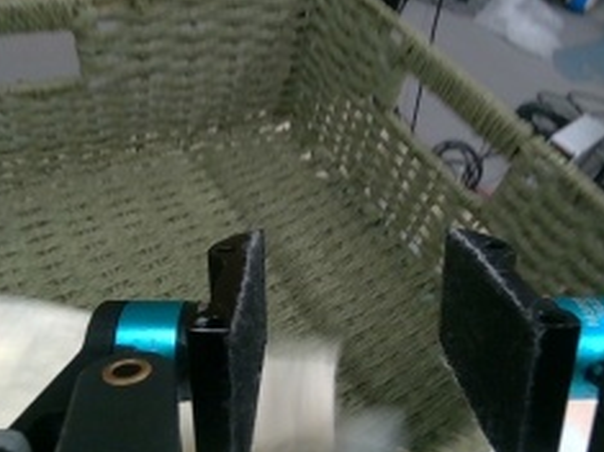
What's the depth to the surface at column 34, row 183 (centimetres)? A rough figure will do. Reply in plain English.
The depth of the surface at column 34, row 183 is 32 cm.
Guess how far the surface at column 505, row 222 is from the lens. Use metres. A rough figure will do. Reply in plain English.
Relative to the camera, the surface at column 505, row 222 sits at a depth of 0.27 m.
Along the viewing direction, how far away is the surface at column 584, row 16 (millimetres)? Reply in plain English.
Looking through the camera, the surface at column 584, row 16 is about 2345 mm away.
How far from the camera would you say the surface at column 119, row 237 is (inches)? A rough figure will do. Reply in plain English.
The range from the camera to the surface at column 119, row 237 is 12 in.
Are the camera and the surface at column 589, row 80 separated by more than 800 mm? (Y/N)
Y
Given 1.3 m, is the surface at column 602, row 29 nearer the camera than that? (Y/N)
N
